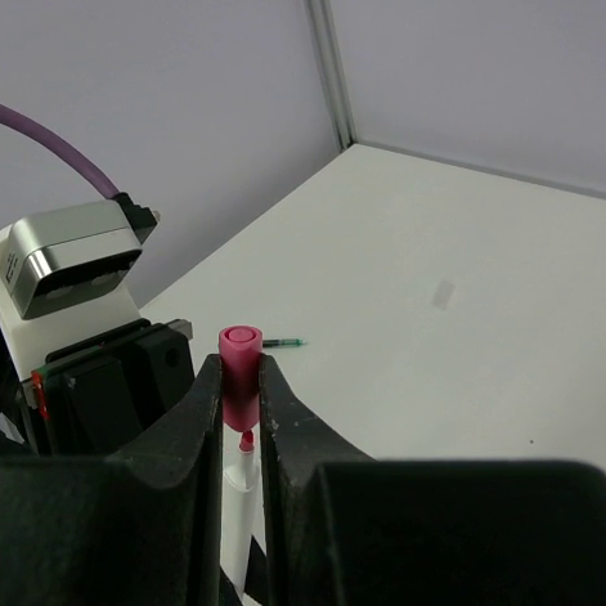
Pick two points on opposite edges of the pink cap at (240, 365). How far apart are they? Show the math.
Actual size ≈ 3.0 cm
Opposite edges: (240, 326), (240, 431)
Size in the image = 431 − 326 = 105 px
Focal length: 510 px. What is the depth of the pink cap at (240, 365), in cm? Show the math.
Depth = focal length × actual size ÷ size in the image = 510 × 3.0 ÷ 105 = 14.6 cm
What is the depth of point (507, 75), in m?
0.673
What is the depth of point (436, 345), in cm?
56.6
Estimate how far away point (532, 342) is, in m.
0.530
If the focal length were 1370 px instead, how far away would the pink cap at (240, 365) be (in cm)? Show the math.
Depth = focal length × actual size ÷ size in the image = 1370 × 3.0 ÷ 105 = 39.1 cm
